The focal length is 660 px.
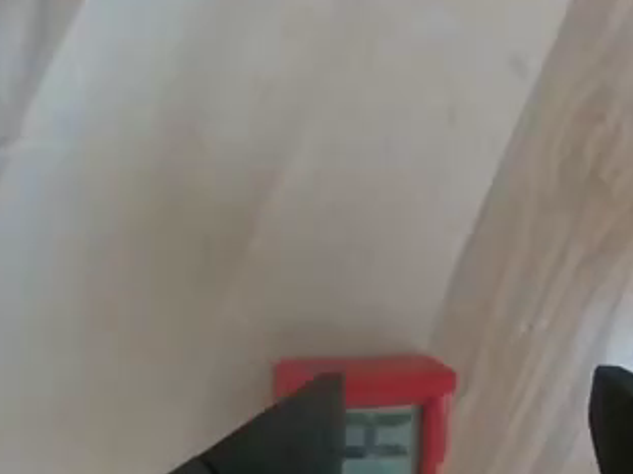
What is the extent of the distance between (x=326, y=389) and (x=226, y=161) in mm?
55

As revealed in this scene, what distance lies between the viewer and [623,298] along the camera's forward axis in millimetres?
160

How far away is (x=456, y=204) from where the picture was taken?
146mm

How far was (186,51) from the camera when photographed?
5.08 inches

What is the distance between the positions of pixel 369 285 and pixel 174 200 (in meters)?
0.043

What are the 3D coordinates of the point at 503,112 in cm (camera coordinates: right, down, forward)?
(4.3, -2.8, 14.7)

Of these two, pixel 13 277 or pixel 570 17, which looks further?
pixel 570 17

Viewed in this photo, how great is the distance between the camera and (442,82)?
143mm

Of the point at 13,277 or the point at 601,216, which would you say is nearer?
the point at 13,277

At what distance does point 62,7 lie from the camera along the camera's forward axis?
12.4 centimetres

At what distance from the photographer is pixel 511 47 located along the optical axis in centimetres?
14.6

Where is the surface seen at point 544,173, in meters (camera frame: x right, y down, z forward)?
(0.054, -0.015, 0.151)

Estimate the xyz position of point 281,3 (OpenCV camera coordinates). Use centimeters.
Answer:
(-0.6, -4.5, 13.3)

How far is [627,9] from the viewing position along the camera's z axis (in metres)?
0.154

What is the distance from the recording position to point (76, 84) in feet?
0.410

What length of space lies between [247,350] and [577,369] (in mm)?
83

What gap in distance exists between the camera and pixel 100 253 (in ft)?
0.420

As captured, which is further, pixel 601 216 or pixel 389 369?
pixel 601 216

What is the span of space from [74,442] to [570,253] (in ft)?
0.380

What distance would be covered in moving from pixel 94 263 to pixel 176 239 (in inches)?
0.59

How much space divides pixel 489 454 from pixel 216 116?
9.9 centimetres
